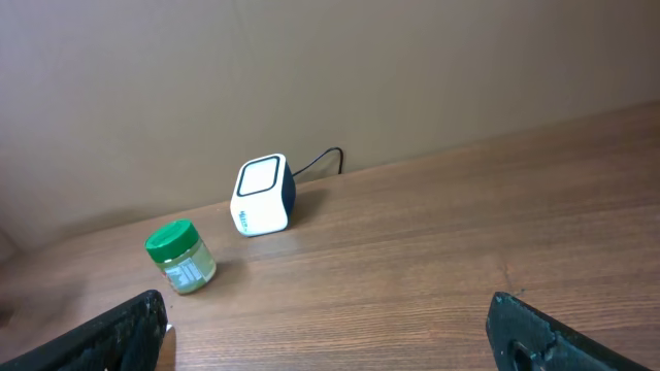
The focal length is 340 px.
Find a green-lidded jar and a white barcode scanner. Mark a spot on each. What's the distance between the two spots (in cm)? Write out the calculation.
Green-lidded jar: pixel (177, 250), depth: about 42.8 cm
White barcode scanner: pixel (264, 190), depth: about 52.3 cm
Offset across the image: about 12.1 cm
Depth offset = 52.3 - 42.8 = 9.5 cm
Distance = sqrt(offset across the image^2 + depth offset^2) = sqrt(12.1^2 + 9.5^2) = 15.4 cm
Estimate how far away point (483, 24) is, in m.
0.503
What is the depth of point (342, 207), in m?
0.529
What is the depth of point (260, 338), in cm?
34.2
